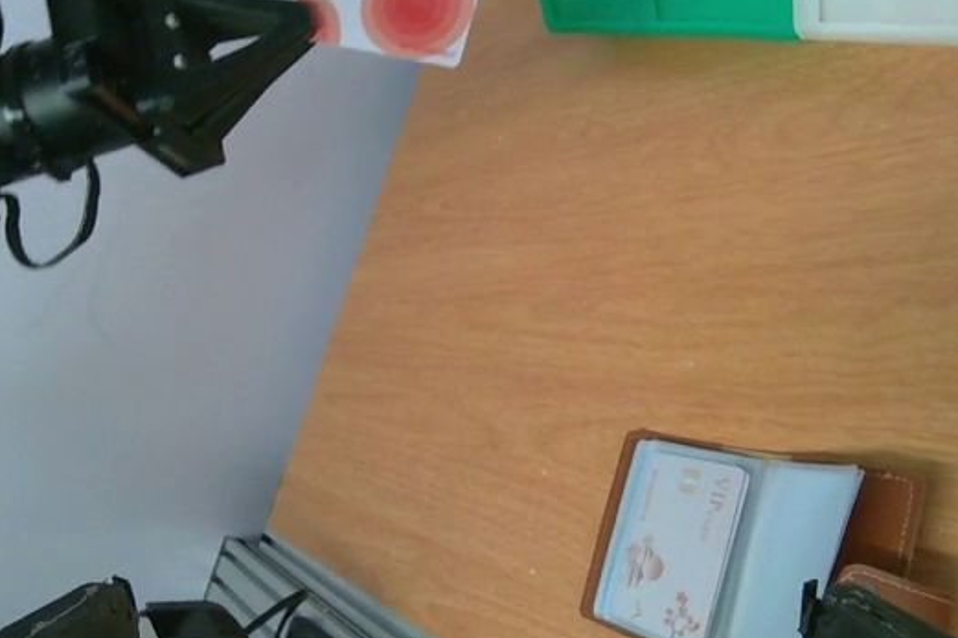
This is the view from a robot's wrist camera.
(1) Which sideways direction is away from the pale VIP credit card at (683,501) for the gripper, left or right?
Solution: Left
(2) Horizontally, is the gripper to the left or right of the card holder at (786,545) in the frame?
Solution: Left
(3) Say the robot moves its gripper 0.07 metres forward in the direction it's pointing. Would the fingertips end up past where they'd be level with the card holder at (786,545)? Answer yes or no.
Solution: No
